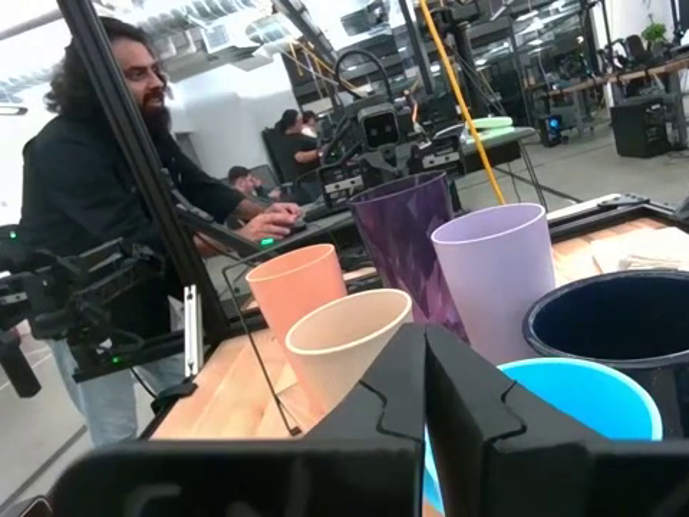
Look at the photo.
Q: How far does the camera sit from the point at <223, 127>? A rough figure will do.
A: 17 ft
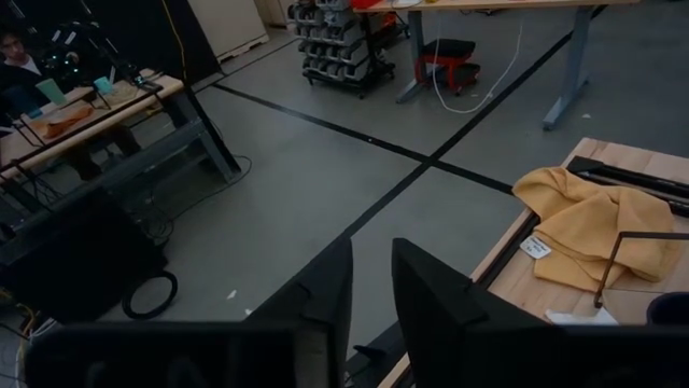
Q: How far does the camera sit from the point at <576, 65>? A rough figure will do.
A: 7 ft
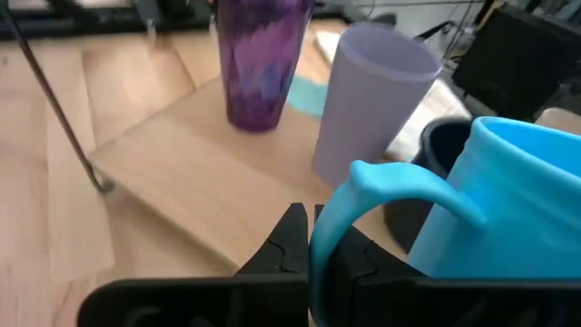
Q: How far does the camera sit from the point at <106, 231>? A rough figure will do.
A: 1 ft
